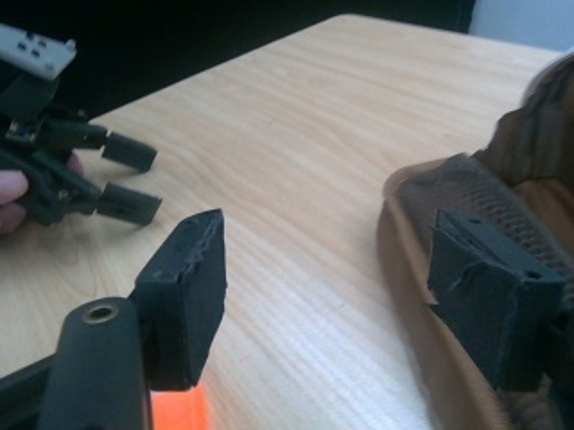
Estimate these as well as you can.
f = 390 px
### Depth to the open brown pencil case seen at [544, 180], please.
About 22.5 cm

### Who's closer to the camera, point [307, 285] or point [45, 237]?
Point [307, 285]

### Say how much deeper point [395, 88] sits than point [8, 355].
About 17.3 cm

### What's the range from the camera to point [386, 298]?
About 21.8 cm

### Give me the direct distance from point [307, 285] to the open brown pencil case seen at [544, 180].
About 15.3 cm

